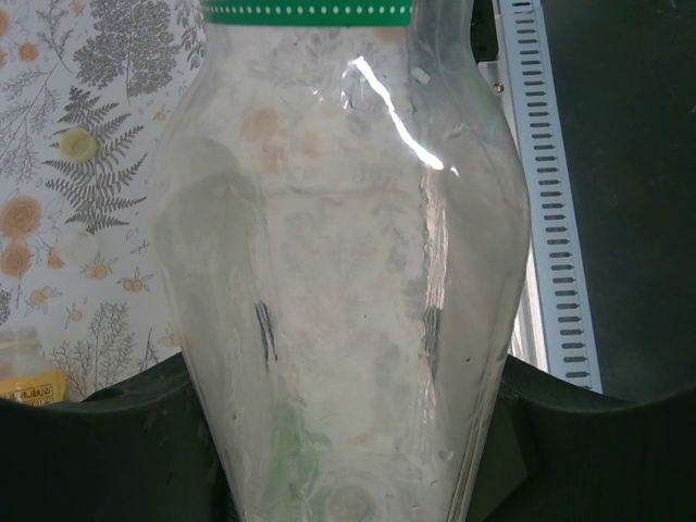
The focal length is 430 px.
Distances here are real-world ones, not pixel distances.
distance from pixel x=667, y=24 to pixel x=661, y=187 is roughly 17 cm
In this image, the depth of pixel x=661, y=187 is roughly 37 cm.
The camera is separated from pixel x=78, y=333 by 37 cm.
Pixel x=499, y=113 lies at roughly 39 cm from the camera.
